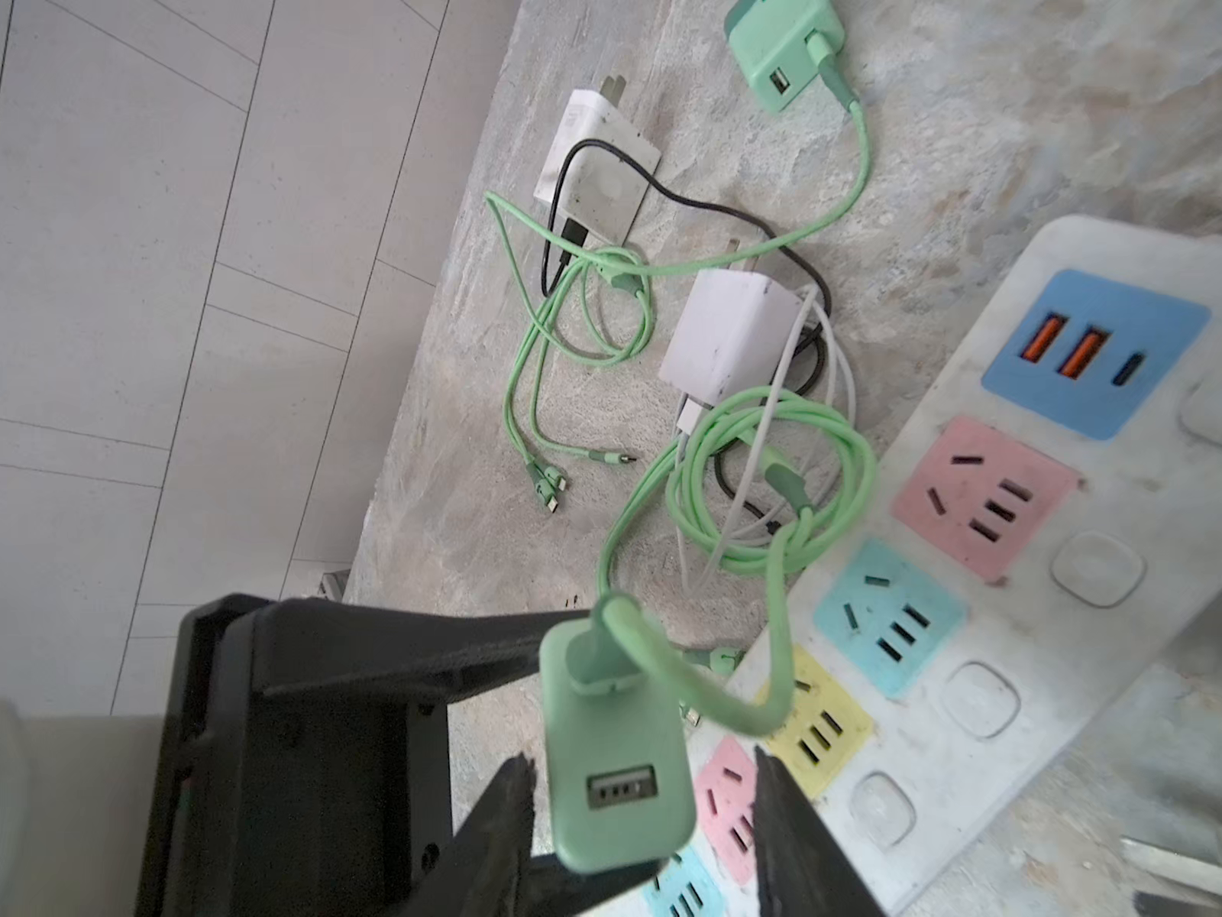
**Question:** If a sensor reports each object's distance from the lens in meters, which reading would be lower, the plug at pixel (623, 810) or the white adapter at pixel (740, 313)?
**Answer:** the plug

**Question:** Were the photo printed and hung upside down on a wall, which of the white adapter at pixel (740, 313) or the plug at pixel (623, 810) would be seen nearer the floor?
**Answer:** the white adapter

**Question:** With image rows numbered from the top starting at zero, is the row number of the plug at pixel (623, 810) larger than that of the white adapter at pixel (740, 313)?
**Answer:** yes

